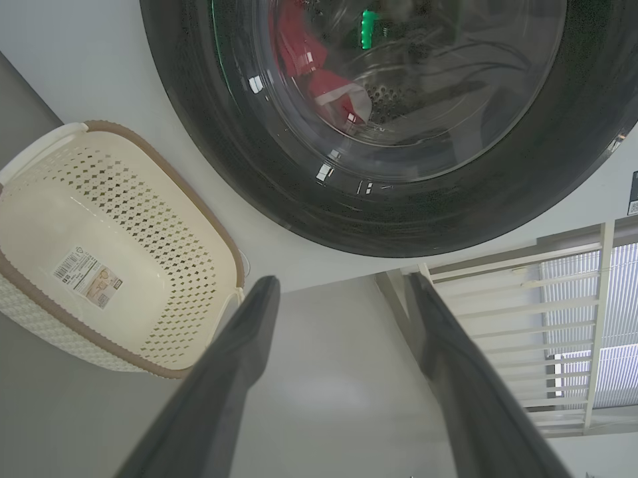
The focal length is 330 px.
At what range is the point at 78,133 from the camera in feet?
1.100

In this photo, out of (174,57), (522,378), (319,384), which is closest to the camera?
(174,57)

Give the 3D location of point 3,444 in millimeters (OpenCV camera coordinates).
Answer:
(-328, 213, 332)

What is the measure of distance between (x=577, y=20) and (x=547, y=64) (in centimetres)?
4.1

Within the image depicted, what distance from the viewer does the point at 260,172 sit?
383mm

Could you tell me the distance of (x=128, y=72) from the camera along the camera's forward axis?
1.235ft

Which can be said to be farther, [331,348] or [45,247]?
[331,348]

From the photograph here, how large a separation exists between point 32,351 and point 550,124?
0.616 m

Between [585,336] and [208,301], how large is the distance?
6.693 feet

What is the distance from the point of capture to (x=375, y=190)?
0.397 metres

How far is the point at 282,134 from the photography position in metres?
0.383

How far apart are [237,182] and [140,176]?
0.154 meters

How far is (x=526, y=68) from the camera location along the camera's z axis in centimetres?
29.9

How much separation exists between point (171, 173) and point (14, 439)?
34.3cm

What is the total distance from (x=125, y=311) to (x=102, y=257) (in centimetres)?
8.4

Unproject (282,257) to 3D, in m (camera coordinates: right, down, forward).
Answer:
(-0.057, 0.031, 0.528)

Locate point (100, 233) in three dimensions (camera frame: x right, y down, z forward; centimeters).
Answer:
(-31.5, -0.8, 47.7)

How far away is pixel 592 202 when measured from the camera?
0.361 metres

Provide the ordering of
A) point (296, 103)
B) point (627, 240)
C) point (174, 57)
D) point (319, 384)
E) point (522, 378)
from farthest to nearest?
point (522, 378) → point (627, 240) → point (319, 384) → point (296, 103) → point (174, 57)

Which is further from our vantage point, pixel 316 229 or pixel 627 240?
pixel 627 240

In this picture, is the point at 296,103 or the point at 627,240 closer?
the point at 296,103

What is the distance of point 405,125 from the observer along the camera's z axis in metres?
0.409

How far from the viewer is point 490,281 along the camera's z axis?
163.1 centimetres
